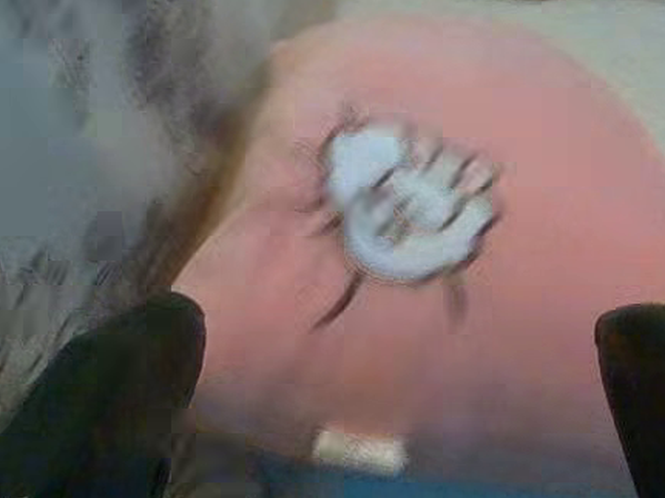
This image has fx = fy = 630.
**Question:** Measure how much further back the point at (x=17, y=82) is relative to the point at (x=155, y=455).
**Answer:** The point at (x=17, y=82) sits 12.4 centimetres further back.

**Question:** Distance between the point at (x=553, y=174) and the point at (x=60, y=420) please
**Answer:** Approximately 24.3 centimetres.

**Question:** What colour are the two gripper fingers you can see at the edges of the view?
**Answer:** The gripper fingers are black.

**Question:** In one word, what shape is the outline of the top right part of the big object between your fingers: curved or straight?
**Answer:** Curved

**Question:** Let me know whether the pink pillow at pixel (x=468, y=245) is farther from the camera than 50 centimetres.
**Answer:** no

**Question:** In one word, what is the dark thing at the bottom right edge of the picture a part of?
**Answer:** Gripper

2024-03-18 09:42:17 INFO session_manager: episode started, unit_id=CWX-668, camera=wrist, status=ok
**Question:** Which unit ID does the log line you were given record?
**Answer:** CWX-668

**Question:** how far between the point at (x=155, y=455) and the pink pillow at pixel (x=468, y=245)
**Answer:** Roughly 17.7 centimetres.

